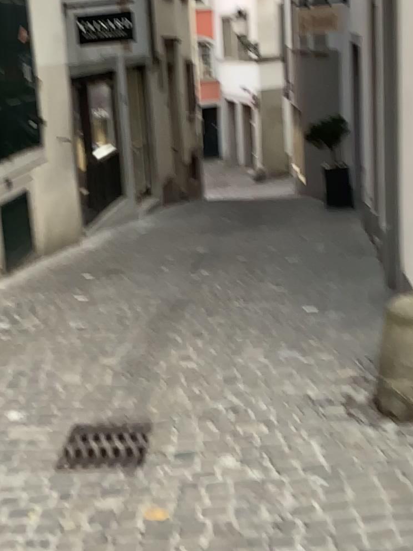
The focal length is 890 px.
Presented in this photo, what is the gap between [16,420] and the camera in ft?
13.8

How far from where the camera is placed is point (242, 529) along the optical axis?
9.91 feet

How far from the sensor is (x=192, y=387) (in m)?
4.50

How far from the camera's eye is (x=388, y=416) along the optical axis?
3853 mm

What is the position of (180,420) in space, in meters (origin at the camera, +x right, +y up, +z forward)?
(-0.12, -0.66, 4.08)

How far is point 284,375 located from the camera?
179 inches

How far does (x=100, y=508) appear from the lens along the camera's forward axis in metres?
3.26

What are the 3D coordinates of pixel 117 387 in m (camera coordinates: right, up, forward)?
(-0.46, -0.58, 4.59)

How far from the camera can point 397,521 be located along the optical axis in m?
2.98

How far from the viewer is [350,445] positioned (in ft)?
11.9

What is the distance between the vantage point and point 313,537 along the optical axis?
292 centimetres
